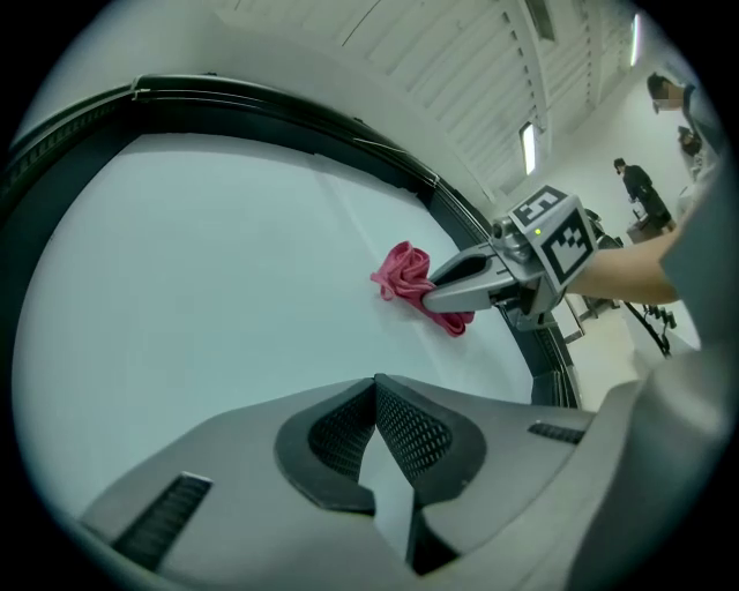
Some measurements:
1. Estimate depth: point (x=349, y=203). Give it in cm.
roughly 27.9 cm
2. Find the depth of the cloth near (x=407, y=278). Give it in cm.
roughly 18.5 cm
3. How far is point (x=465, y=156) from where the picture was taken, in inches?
roughly 64.0 in
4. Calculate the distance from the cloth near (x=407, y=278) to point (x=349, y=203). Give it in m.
roughly 0.186 m
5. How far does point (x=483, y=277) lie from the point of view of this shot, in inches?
roughly 6.2 in
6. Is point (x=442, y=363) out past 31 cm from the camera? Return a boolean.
false
